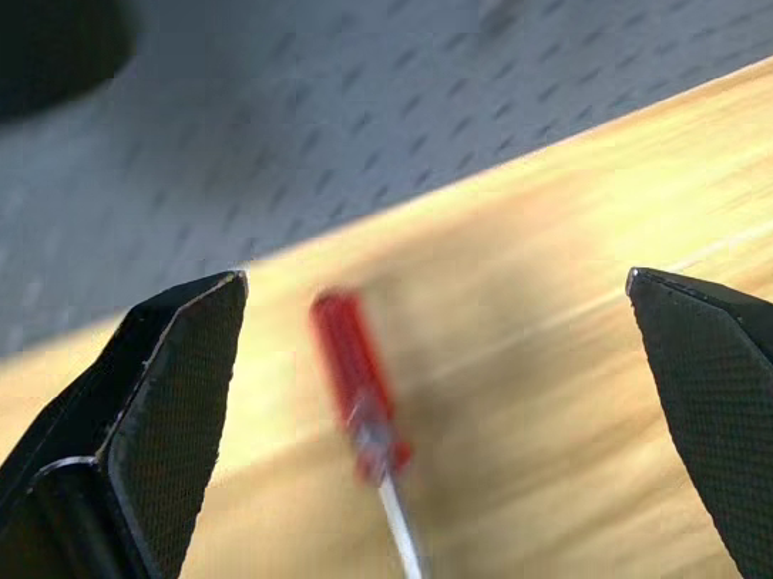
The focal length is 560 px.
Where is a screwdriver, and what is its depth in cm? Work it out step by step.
Pixel: (353, 372)
Edge pixels: (351, 444), (394, 429)
Size in pixels = √((394 - 351)² + (444 - 429)²) = 46 px
Actual size ≈ 1.9 cm
Depth = focal length · actual size / size in pixels = 560 · 1.9 / 46 = 23.1 cm
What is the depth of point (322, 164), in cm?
26.5
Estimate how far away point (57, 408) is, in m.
0.063
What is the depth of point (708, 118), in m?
0.315
